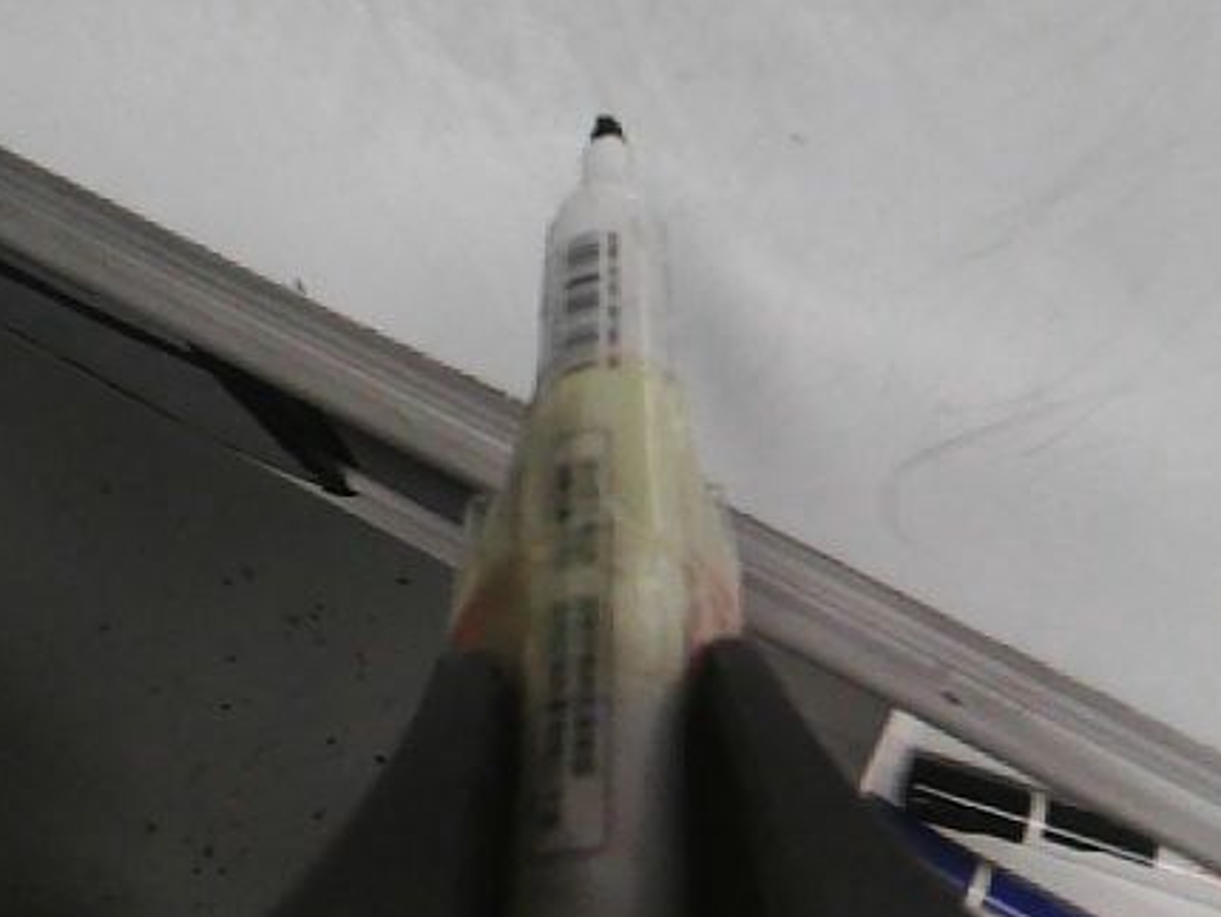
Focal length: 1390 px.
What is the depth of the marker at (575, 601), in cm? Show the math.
True size ≈ 2.6 cm
Opposite edges: (455, 601), (739, 601)
Size in pixels = 739 - 455 = 284 px
Depth = focal length · true size / size in pixels = 1390 · 2.6 / 284 = 12.7 cm
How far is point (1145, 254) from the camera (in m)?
0.199
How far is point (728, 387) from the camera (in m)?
0.238
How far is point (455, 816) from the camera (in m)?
0.086
